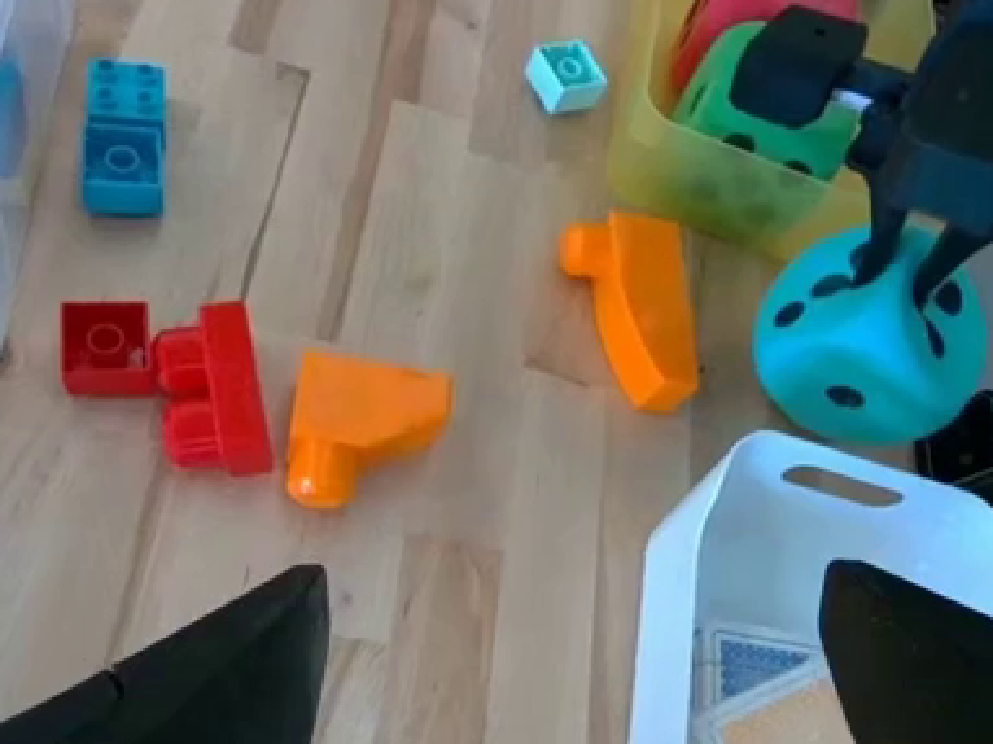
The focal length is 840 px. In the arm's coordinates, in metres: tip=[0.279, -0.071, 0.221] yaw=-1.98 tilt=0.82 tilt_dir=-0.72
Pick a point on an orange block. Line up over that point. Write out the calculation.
Orange block: pixel (620, 255)
Where the gripper would land: (338, 741)
Error right in the image: about 0.114 m
Error up in the image: about 0.226 m
Image right, in the arm's axes = (cos(yaw), sin(yaw)) = (cos(-1.98), sin(-1.98)) = (-0.398, -0.917)
Image up, in the arm's axes = (-sin(yaw), cos(yaw)) = (0.917, -0.398)
Move = error right * image right + error up * image up = 0.114 * (-0.398, -0.917) + 0.226 * (0.917, -0.398) = (0.162, -0.194) m
New position = tip + move = (0.279, -0.071) + (0.162, -0.194) = (0.441, -0.265) m
Distance to move = sqrt(0.162^2 + (-0.194)^2) = 0.253 m
Lined up already (within 0.02 m)? 0.253 >= 0.02, so no
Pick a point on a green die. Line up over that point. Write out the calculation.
Green die: pixel (812, 146)
Where the gripper would land: (338, 741)
Error right in the image: about 0.203 m
Error up in the image: about 0.282 m
Image right, in the arm's axes = (cos(yaw), sin(yaw)) = (cos(-1.98), sin(-1.98)) = (-0.398, -0.917)
Image up, in the arm's axes = (-sin(yaw), cos(yaw)) = (0.917, -0.398)
Move = error right * image right + error up * image up = 0.203 * (-0.398, -0.917) + 0.282 * (0.917, -0.398) = (0.178, -0.298) m
New position = tip + move = (0.279, -0.071) + (0.178, -0.298) = (0.457, -0.369) m
Distance to move = sqrt(0.178^2 + (-0.298)^2) = 0.347 m
Lined up already (within 0.02 m)? 0.347 >= 0.02, so no
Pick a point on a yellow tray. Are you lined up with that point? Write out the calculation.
Yellow tray: pixel (685, 177)
Where the gripper would land: (338, 741)
Error right in the image: about 0.151 m
Error up in the image: about 0.279 m
Image right, in the arm's axes = (cos(yaw), sin(yaw)) = (cos(-1.98), sin(-1.98)) = (-0.398, -0.917)
Image up, in the arm's axes = (-sin(yaw), cos(yaw)) = (0.917, -0.398)
Move = error right * image right + error up * image up = 0.151 * (-0.398, -0.917) + 0.279 * (0.917, -0.398) = (0.196, -0.250) m
New position = tip + move = (0.279, -0.071) + (0.196, -0.250) = (0.475, -0.321) m
Distance to move = sqrt(0.196^2 + (-0.250)^2) = 0.318 m
Lined up (within 0.02 m)? 0.318 >= 0.02, so no
